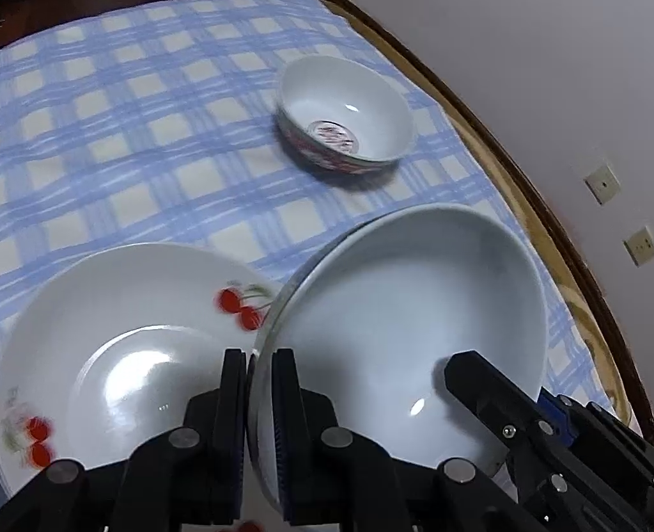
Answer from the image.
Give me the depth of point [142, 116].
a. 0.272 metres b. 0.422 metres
a
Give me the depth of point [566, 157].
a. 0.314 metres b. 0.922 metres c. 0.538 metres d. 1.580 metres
b
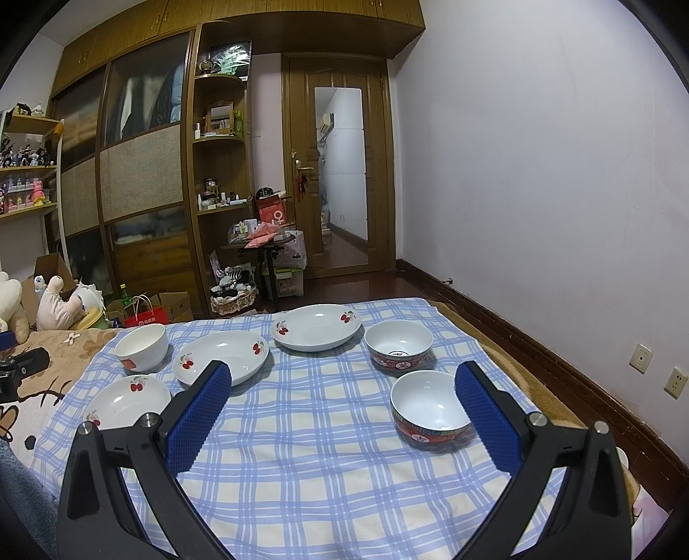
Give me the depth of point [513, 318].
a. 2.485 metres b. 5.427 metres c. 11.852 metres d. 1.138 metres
d
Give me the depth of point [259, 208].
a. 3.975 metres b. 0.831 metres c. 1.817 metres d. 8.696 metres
c
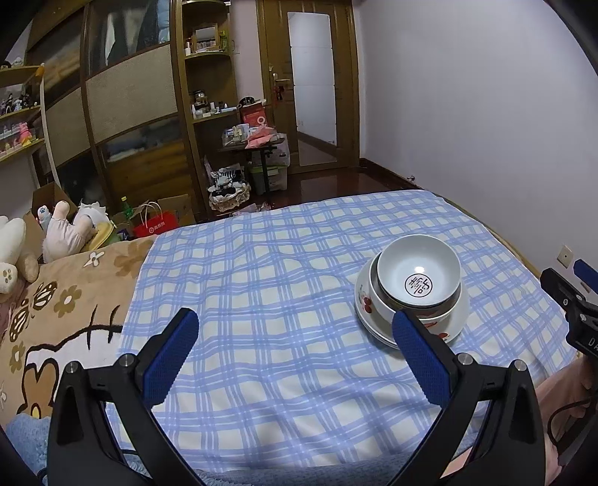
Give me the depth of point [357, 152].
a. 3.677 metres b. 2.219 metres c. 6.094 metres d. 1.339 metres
b
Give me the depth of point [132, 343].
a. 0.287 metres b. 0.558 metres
a
